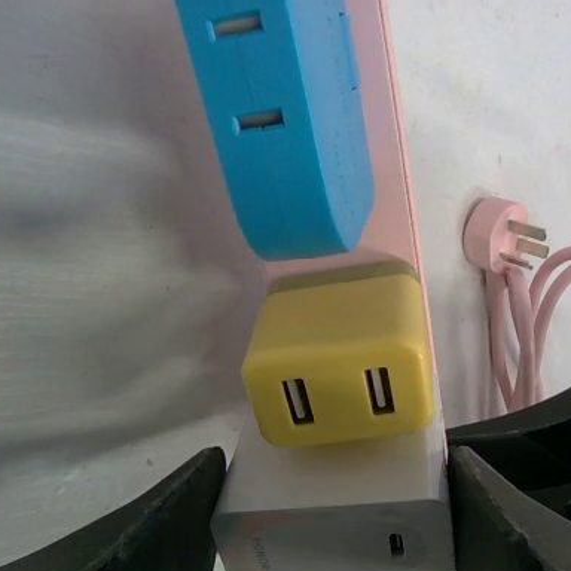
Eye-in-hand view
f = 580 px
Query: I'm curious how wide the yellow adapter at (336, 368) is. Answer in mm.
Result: 39 mm
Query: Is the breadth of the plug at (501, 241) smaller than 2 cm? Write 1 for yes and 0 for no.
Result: 0
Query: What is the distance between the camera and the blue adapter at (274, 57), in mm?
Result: 92 mm
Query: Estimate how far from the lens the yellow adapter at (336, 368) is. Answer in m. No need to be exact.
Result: 0.12 m
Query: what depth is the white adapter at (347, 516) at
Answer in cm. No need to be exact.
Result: 12 cm
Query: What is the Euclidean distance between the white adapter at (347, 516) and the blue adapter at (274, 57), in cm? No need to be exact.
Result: 9 cm
